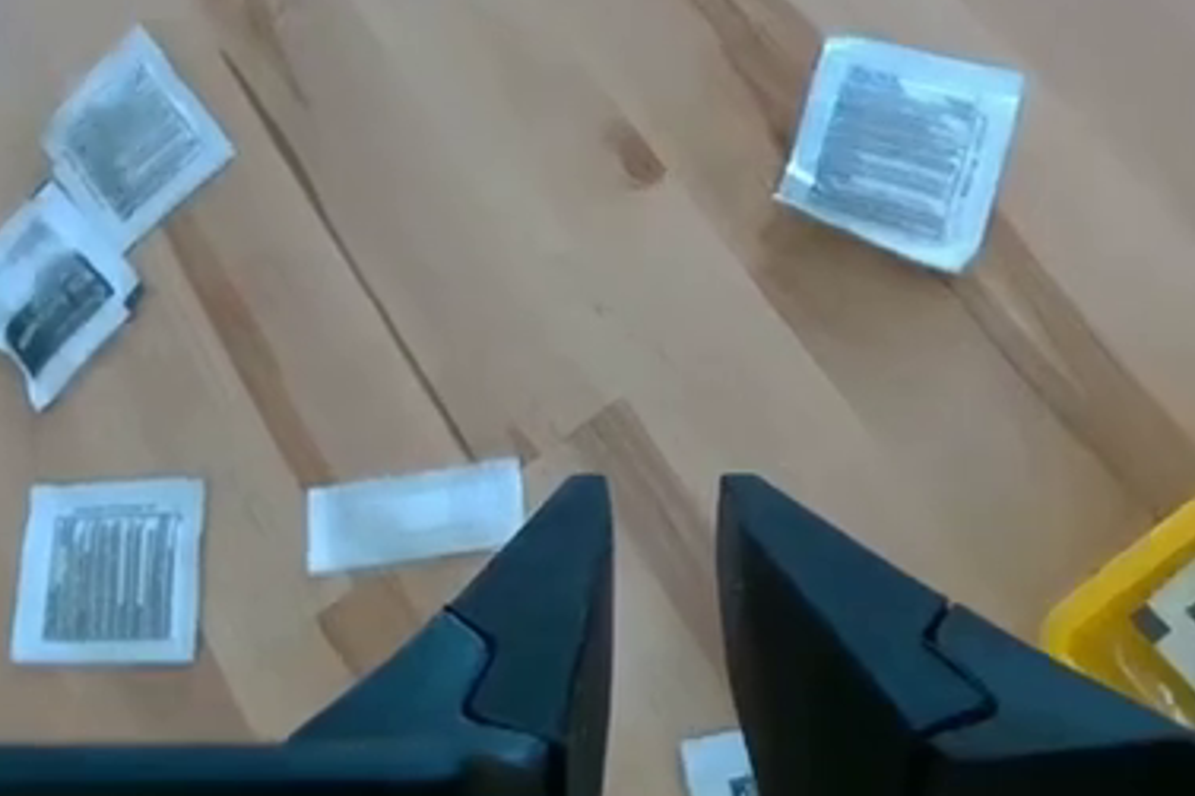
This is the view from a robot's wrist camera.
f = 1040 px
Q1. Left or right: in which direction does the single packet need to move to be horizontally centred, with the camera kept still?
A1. left

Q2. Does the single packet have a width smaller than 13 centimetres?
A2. yes

